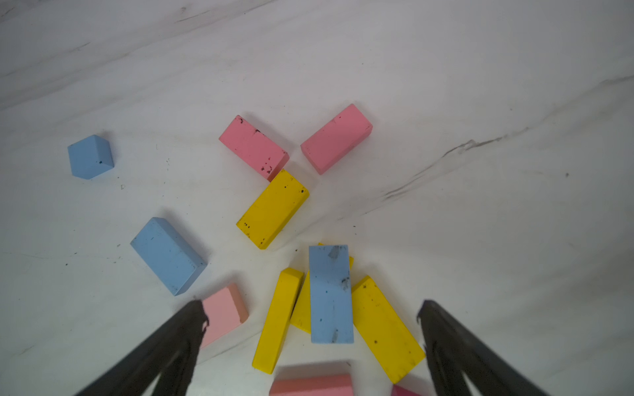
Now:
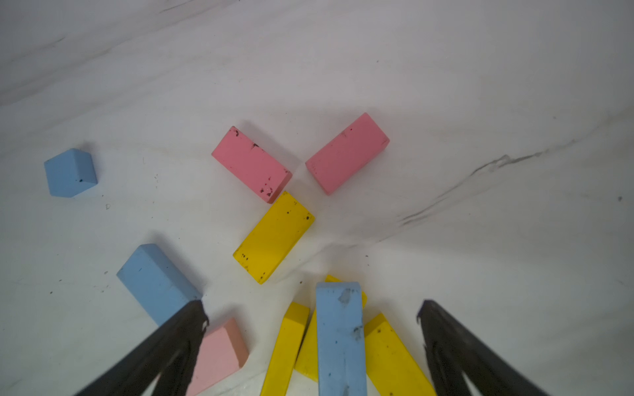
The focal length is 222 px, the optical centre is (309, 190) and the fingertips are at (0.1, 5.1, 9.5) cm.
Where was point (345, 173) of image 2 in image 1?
[335, 153]
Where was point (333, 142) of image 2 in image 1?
[324, 128]
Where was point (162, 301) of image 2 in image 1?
[171, 265]
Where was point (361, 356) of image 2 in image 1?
[348, 305]
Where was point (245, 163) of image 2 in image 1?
[248, 146]
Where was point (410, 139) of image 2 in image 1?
[391, 126]
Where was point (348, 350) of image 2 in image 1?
[337, 298]
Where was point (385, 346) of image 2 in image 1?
[370, 300]
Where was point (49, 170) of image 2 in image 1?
[71, 153]
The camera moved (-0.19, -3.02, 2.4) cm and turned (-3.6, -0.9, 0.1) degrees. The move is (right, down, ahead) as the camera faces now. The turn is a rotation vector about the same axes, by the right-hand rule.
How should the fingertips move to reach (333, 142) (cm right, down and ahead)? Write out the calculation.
Match in image 1: (324, 128)
Lens distortion: small
With the camera's turn undone = (324, 128) rotated by (3.6, 0.9, -0.1) degrees = (328, 113)
Shift in y = 113 - 142 = -29 px
Pixels from centre = 113 - 190 = -77 px
Depth = (focal length * move down - pixels from centre * move ahead) / shift = (222 * (-3.02) - (-77) * 2.4) / (-29) = (-670.44 - (-184.8)) / (-29) = -485.64 / (-29) = 16.7 cm
Right of the camera ~ 1.8 cm
Down from the camera ~ -3.3 cm
Offset = (right, down, depth) - fingertips = (1.8, -3.3, 16.7) - (0.1, 5.1, 9.5) = (1.7, -8.4, 7.2) cm
Between the fingers? no
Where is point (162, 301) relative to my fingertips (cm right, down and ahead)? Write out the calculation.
Match in image 1: (171, 265)
Lens distortion: small
With the camera's turn undone = (171, 265) rotated by (3.6, 0.9, -0.1) degrees = (178, 249)
Shift in y = 249 - 301 = -52 px
Pixels from centre = 249 - 190 = 59 px
Depth = (focal length * move down - pixels from centre * move ahead) / shift = (222 * (-3.02) - 59 * 2.4) / (-52) = (-670.44 - 141.6) / (-52) = -812.04 / (-52) = 15.6 cm
Right of the camera ~ -10.3 cm
Down from the camera ~ 7.3 cm
Offset = (right, down, depth) - fingertips = (-10.3, 7.3, 15.6) - (0.1, 5.1, 9.5) = (-10.4, 2.2, 6.1) cm
Between the fingers? no
